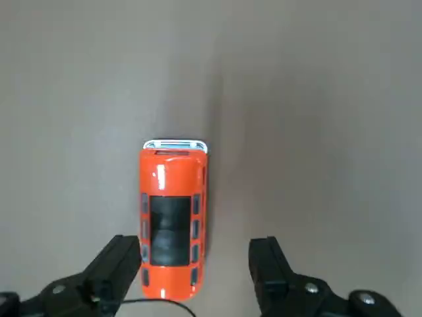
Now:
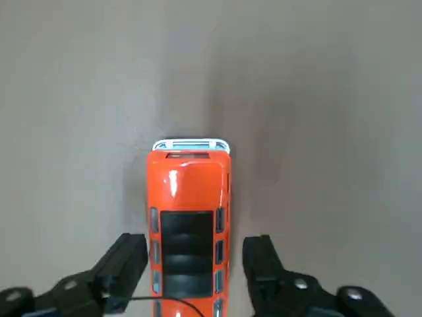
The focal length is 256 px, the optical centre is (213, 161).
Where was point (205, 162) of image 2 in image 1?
[186, 158]
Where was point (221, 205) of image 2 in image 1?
[197, 193]
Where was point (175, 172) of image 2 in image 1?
[161, 166]
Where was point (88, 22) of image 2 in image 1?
[93, 41]
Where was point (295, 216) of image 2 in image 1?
[261, 206]
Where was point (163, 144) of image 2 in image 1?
[152, 144]
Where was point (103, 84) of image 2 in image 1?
[103, 92]
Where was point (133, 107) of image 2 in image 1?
[128, 113]
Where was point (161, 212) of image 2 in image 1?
[150, 197]
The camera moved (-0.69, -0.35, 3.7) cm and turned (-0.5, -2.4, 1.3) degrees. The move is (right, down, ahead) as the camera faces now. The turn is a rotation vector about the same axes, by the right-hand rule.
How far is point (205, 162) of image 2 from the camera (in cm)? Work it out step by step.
In image 1: (186, 158)
Lens distortion: small
Without the rotation = (186, 158) rotated by (0.5, 2.4, -1.3) degrees = (197, 156)
Disparity in x = 197 - 205 = -8 px, too small to triangulate
Estimated depth ≈ 13.6 cm
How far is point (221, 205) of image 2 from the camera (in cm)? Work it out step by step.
In image 1: (197, 193)
Lens distortion: small
Without the rotation = (197, 193) rotated by (0.5, 2.4, -1.3) degrees = (208, 191)
Disparity in y = 191 - 205 = -14 px
Pixels from centre = 191 - 161 = 30 px
Depth = (focal length · move down - pixels from centre · move ahead) / disparity = (256 · (-0.35) - 30 · 3.7) / (-14) = (-89.6 - 111) / (-14) = -200.6 / (-14) = 14.3 cm
